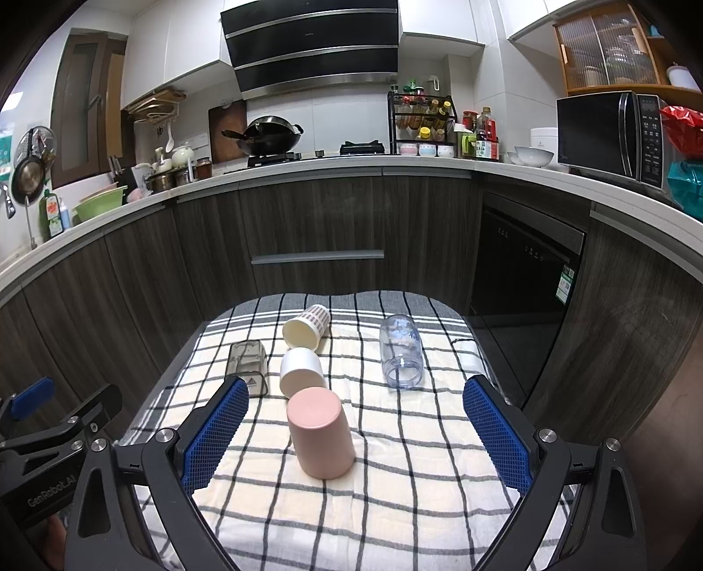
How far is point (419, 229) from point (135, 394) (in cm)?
134.5

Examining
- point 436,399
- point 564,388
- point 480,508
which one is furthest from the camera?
point 564,388

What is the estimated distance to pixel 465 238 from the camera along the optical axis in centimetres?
105.3

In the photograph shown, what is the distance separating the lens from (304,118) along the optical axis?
1.275m

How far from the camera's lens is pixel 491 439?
0.259 ft

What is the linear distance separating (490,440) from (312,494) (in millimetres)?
273

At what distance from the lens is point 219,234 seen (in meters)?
1.081

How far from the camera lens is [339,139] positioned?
134.5cm

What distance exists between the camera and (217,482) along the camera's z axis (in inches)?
10.20

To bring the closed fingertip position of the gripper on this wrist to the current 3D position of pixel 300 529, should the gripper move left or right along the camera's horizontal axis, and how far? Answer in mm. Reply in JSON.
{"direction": "left", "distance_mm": 64}

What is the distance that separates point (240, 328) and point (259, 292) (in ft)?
2.244

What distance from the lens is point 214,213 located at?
102.8cm

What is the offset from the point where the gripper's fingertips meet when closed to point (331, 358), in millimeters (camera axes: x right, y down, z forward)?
(-47, 65, 357)

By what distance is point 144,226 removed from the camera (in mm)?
835

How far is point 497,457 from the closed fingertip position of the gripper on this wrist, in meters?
0.076

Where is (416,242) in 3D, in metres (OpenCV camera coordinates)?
(0.249, -0.248, 1.079)

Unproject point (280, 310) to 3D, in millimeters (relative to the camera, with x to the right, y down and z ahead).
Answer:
(-184, 20, 639)

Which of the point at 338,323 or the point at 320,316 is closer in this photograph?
the point at 320,316

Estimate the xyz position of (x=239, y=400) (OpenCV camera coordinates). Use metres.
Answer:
(-0.047, 0.039, 0.096)

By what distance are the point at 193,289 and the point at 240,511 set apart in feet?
4.163

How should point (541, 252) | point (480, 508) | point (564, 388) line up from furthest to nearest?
point (541, 252) → point (564, 388) → point (480, 508)

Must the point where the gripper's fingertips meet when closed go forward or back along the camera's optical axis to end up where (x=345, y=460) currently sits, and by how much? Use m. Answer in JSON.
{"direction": "forward", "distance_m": 0.151}

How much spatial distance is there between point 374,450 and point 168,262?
1199mm

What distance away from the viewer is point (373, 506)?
24.4 cm

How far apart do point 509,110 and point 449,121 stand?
1.247 feet

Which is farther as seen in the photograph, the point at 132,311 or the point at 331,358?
the point at 132,311
